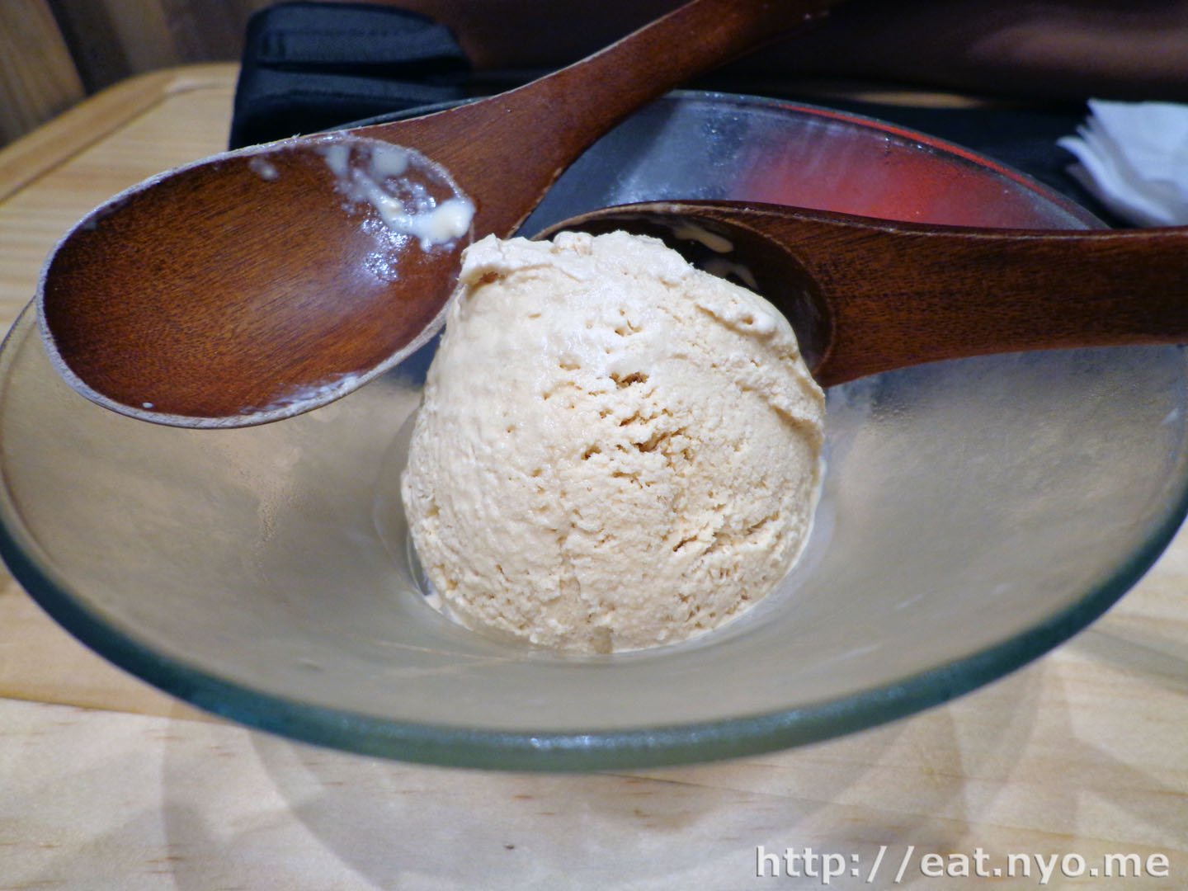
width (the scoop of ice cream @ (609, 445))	5.4cm
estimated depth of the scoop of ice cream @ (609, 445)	15.0cm
